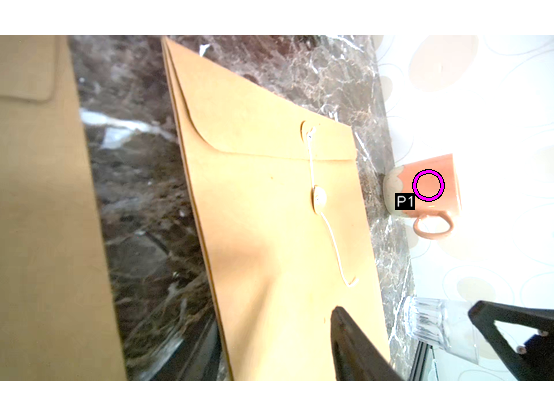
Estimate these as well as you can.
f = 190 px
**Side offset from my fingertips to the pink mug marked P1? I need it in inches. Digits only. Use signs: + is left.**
-9.0

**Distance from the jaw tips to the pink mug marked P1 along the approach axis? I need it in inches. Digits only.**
8.1

